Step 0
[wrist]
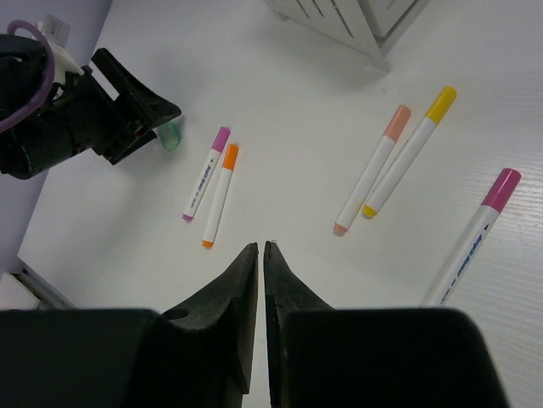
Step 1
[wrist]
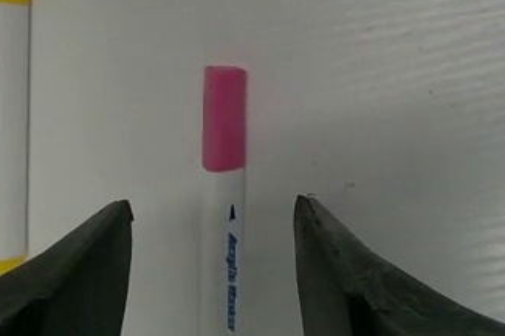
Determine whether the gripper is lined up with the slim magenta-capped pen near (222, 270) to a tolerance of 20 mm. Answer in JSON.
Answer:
{"result": false}
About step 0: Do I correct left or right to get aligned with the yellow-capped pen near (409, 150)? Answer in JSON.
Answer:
{"result": "right"}
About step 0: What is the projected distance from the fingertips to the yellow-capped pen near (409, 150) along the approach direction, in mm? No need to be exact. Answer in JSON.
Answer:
{"result_mm": 128}
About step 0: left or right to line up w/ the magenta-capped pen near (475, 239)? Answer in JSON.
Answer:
{"result": "right"}
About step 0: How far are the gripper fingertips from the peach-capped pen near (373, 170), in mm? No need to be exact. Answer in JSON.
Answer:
{"result_mm": 171}
